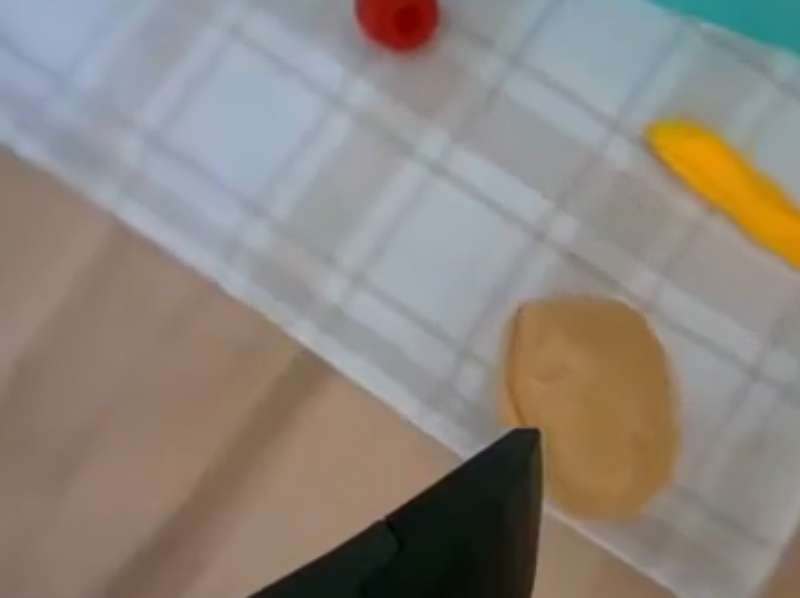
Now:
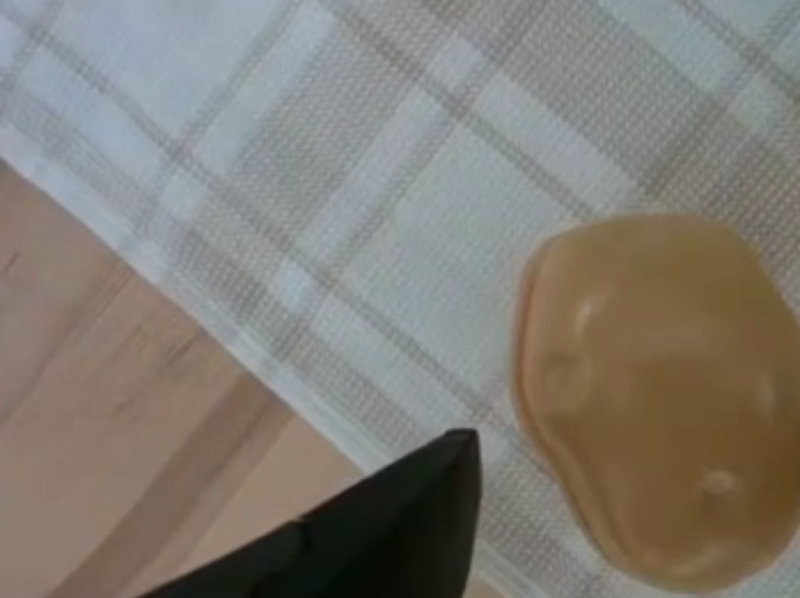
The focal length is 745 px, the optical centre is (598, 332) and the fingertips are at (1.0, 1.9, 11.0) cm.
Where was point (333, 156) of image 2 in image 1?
[358, 203]
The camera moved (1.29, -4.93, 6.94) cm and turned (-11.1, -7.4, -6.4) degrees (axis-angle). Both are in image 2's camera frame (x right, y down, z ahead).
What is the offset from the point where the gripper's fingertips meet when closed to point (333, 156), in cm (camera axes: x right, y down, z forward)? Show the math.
In image 1: (358, 203)
Lens distortion: small
Without the rotation = (358, 203) rotated by (11.1, 7.4, 6.4) degrees = (474, 32)
Shift in x = 474 − 333 = 141 px
Pixels from centre = 474 − 598 = -124 px
Depth = (focal length × move right − pixels from centre × move ahead) / shift = (745 × 1.29 − (-124) × 6.94) / 141 = (961.05 − (-860.56)) / 141 = 1821.61 / 141 = 12.9 cm
Right of the camera = (x − centre x) × depth / focal length = (333 − 598) × 12.9 / 745 = -4.6 cm
Down from the camera = (y − centre y) × depth / focal length = (156 − 332) × 12.9 / 745 = -3.0 cm
Offset = (right, down, depth) − fingertips = (-4.6, -3.0, 12.9) − (1.0, 1.9, 11.0) = (-5.6, -4.9, 1.9) cm
If I closed now, would that point be between the fingertips? no
